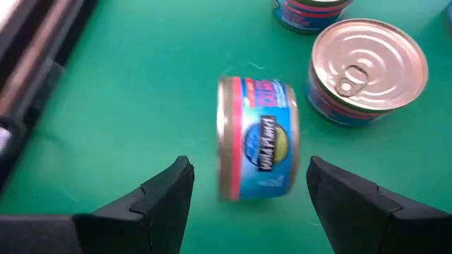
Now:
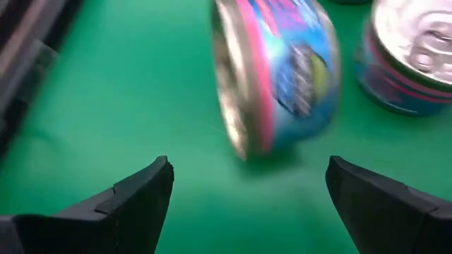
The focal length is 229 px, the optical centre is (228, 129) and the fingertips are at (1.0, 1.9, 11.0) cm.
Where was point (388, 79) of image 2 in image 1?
[325, 101]
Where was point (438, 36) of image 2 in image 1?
[357, 70]
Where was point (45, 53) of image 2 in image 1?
[55, 69]
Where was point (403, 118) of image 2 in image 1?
[341, 128]
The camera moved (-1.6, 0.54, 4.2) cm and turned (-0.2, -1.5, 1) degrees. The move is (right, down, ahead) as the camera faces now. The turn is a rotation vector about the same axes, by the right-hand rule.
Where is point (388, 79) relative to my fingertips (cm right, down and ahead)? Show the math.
Same point in image 1: (325, 101)
Lens distortion: small
Corrected for the turn = (325, 101) rotated by (0.2, 1.5, -1) degrees = (332, 98)
Parallax in x = 332 - 388 = -56 px
Pixels from centre = 332 - 228 = 104 px
Depth = (focal length · move right - pixels from centre · move ahead) / parallax = (229 · (-1.6) - 104 · 4.2) / (-56) = (-366.4 - 436.8) / (-56) = -803.2 / (-56) = 14.3 cm
Right of the camera = (x - centre x) · depth / focal length = (388 - 228) · 14.3 / 229 = 10.0 cm
Down from the camera = (y - centre y) · depth / focal length = (79 - 129) · 14.3 / 229 = -3.1 cm
From the fingertips = (right, down, depth) - fingertips = (10.0, -3.1, 14.3) - (1.0, 1.9, 11.0) = (9.0, -5.0, 3.3) cm
Between the fingers? no
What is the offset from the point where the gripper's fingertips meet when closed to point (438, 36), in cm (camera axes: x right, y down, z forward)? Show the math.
Same point in image 1: (357, 70)
Lens distortion: small
Corrected for the turn = (357, 70) rotated by (0.2, 1.5, -1) degrees = (364, 66)
Parallax in x = 364 - 438 = -74 px
Pixels from centre = 364 - 228 = 136 px
Depth = (focal length · move right - pixels from centre · move ahead) / parallax = (229 · (-1.6) - 136 · 4.2) / (-74) = (-366.4 - 571.2) / (-74) = -937.6 / (-74) = 12.7 cm
Right of the camera ≈ 11.8 cm
Down from the camera ≈ -5.2 cm
From the fingertips = (right, down, depth) - fingertips = (11.8, -5.2, 12.7) - (1.0, 1.9, 11.0) = (10.8, -7.1, 1.7) cm
Between the fingers? no
